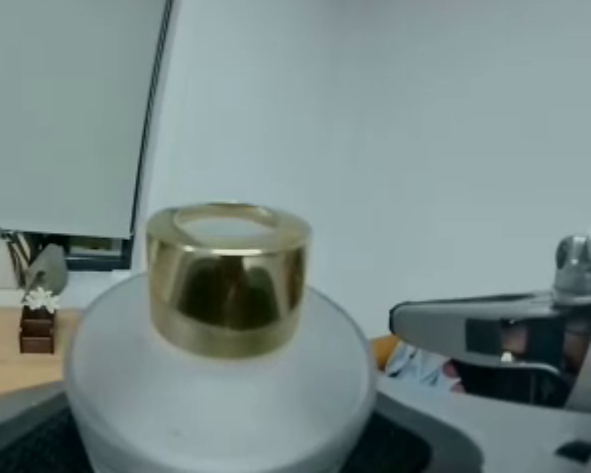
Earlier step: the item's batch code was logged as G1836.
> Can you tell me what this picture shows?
A frosted white bottle or jar with a shiny gold top fills the foreground, with grey gripper parts around it, and a pale wall, a dark-framed panel and a wooden surface holding a small brown object with a white flower behind.
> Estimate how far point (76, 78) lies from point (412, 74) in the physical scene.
5.8 feet
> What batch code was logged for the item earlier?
G1836
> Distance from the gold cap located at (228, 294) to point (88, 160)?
5.3 feet
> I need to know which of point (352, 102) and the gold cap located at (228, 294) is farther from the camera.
point (352, 102)
